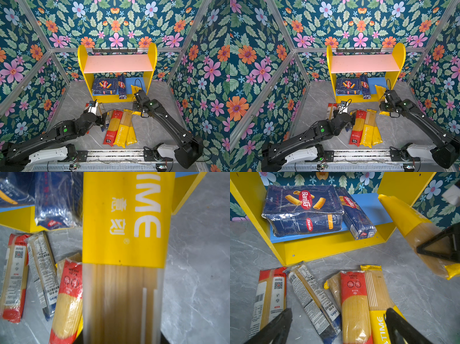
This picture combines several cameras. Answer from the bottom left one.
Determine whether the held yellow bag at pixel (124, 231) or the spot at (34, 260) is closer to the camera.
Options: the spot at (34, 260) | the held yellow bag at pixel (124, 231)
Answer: the held yellow bag at pixel (124, 231)
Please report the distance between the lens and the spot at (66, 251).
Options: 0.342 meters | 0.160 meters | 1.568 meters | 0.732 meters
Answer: 0.342 meters
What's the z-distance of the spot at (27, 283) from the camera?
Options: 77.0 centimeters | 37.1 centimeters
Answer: 37.1 centimeters
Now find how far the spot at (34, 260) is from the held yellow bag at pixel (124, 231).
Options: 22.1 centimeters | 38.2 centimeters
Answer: 38.2 centimeters
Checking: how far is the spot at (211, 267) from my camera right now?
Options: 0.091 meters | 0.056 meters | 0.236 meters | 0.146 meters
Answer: 0.236 meters
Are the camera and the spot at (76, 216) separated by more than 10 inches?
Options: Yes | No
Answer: No
